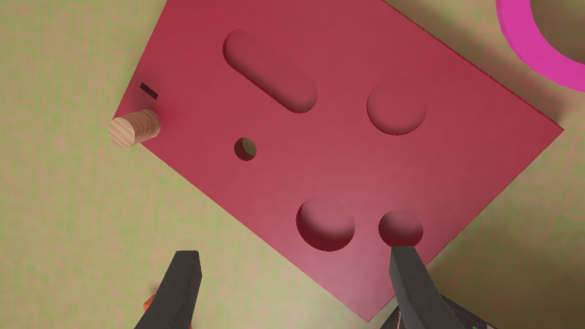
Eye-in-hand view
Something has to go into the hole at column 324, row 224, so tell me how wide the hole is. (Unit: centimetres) 3.8
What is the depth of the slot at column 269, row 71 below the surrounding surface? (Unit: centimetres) 0.5
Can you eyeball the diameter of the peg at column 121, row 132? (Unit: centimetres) 1.9
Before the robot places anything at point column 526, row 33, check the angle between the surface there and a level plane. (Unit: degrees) 0
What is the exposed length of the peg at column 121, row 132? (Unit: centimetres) 2.8
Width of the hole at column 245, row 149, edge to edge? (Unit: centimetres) 1.5
